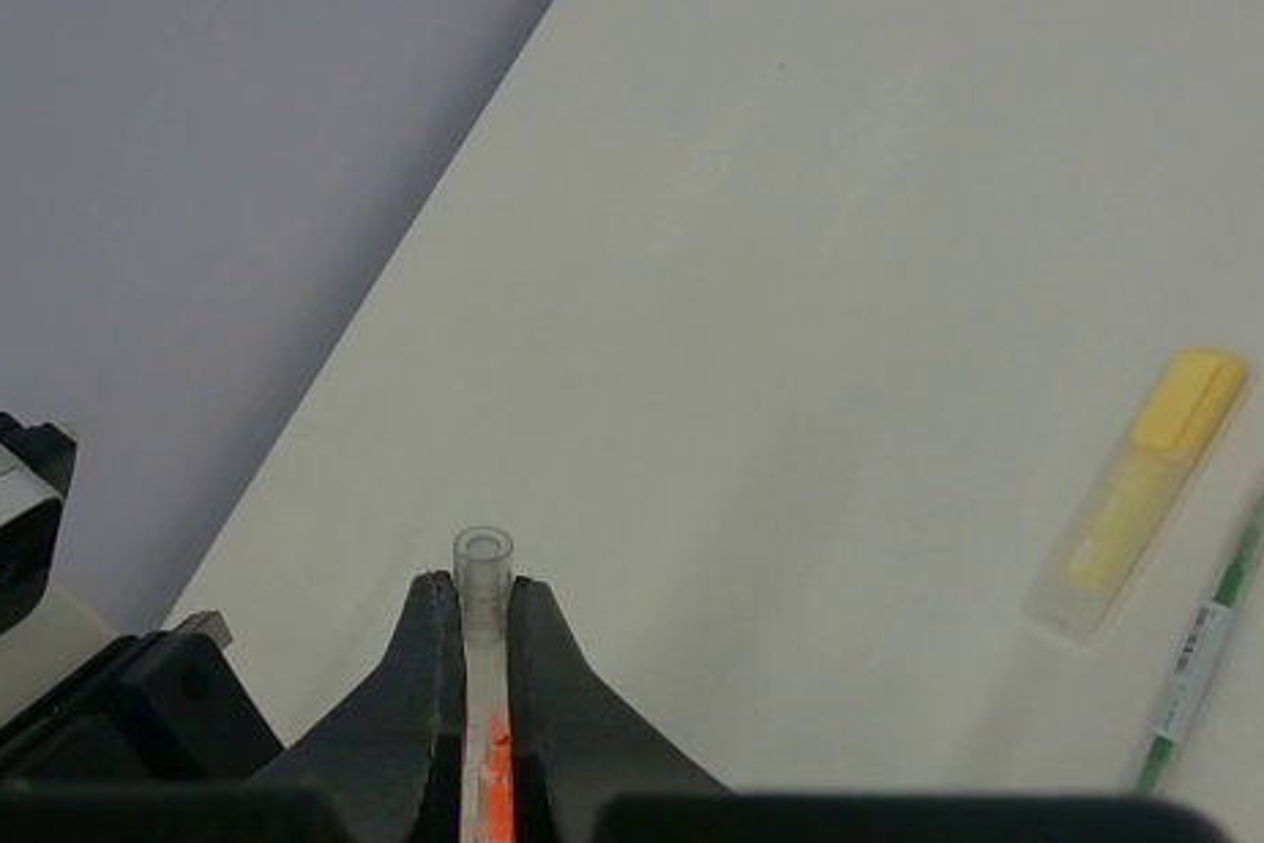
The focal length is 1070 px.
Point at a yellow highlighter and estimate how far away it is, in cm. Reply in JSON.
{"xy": [1087, 566], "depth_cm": 37.4}
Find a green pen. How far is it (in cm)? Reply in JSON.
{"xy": [1205, 645], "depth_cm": 34.6}
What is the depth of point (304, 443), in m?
0.749
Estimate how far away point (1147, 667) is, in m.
0.356
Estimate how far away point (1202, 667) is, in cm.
34.3
